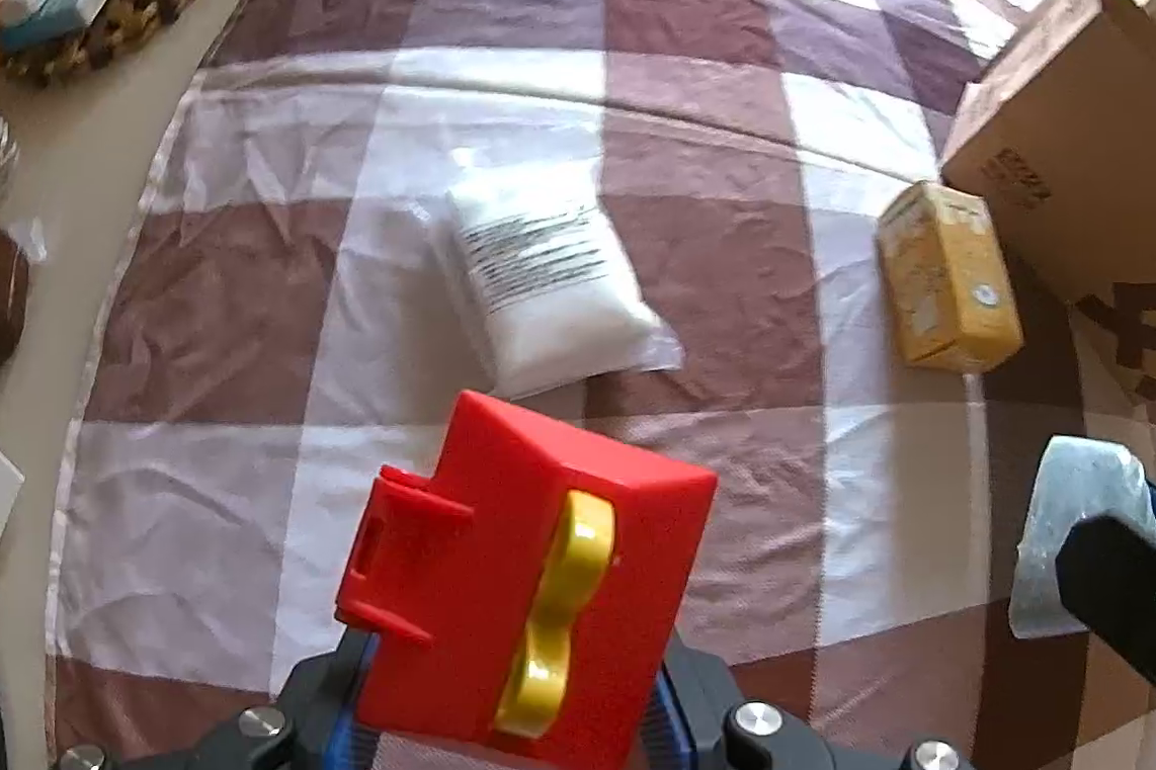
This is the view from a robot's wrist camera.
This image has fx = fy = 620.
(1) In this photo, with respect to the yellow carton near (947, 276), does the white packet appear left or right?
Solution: Left.
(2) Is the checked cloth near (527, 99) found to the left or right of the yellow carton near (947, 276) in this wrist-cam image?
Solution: Left.
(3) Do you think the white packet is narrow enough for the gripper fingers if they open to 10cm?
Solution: Yes.
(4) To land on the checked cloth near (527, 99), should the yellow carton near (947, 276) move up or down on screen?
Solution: Up.
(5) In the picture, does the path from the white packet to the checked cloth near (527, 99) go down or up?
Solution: Up.
